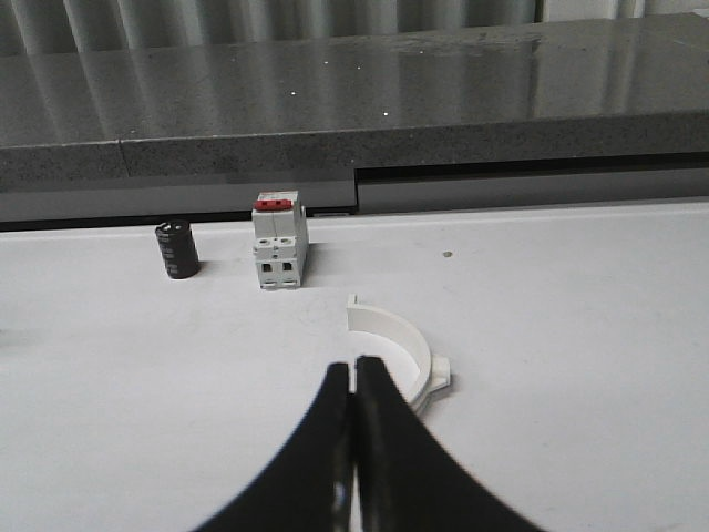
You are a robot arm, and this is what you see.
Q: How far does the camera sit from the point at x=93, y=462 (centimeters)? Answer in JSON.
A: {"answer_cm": 32.2}
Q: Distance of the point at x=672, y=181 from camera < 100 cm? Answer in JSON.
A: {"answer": true}
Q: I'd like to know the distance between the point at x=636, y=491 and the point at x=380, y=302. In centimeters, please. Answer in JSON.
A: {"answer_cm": 21.8}
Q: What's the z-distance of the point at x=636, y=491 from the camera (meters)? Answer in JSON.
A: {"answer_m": 0.281}
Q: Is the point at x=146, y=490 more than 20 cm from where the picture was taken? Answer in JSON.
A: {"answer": true}
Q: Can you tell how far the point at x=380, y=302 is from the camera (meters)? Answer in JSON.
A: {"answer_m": 0.442}
